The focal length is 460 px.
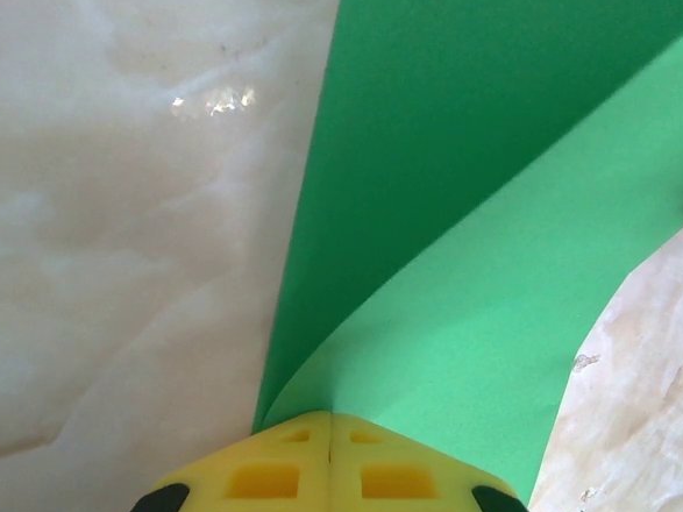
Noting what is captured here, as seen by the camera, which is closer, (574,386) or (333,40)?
(333,40)

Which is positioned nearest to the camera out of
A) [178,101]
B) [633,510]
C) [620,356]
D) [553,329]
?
[178,101]

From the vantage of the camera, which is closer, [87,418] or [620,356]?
[87,418]

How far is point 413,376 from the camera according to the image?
99 millimetres

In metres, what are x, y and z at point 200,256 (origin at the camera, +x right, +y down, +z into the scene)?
(-0.021, 0.000, 0.068)

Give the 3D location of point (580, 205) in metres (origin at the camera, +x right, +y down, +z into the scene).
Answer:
(0.056, -0.012, 0.110)

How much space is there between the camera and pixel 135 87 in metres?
0.057

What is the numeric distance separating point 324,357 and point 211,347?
0.069ft

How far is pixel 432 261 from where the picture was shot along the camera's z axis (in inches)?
3.56

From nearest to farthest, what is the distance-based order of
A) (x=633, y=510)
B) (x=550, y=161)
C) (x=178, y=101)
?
1. (x=178, y=101)
2. (x=550, y=161)
3. (x=633, y=510)

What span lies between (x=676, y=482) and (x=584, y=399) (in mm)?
132

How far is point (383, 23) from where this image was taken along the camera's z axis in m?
0.068

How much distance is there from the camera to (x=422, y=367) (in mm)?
100

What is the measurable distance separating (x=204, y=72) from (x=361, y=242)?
0.035 metres

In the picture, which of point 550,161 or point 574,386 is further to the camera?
point 574,386

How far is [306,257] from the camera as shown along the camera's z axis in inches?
3.01

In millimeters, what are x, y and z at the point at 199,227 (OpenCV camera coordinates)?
(-21, -4, 67)

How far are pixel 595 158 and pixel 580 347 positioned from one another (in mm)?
58

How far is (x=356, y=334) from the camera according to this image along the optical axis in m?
0.086

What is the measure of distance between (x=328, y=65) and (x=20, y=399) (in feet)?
0.212

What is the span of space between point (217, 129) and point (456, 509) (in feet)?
0.197

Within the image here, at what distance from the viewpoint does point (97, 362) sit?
0.065m

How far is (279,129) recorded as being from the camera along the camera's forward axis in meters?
0.068
